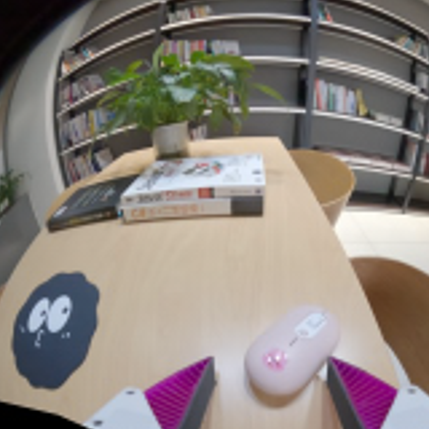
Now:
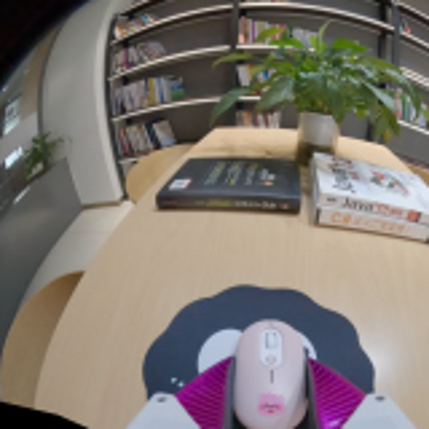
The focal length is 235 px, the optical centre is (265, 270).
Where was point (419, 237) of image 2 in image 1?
[221, 212]
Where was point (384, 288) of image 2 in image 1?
[144, 263]
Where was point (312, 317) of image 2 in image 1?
[80, 289]
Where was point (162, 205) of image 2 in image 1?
[51, 228]
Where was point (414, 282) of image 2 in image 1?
[181, 255]
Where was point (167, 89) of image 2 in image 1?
[104, 119]
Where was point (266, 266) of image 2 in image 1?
[77, 259]
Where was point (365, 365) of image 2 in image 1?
[93, 322]
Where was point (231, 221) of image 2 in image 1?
[77, 232]
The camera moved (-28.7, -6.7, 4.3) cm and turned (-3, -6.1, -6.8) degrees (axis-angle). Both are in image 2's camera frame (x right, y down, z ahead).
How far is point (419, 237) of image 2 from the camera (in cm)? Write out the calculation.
Match in image 1: (221, 212)
Lens distortion: too large to triangulate
Depth ≈ 34.0 cm
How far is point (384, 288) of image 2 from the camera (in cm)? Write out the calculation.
Match in image 1: (144, 263)
Lens distortion: too large to triangulate
Depth ≈ 27.2 cm
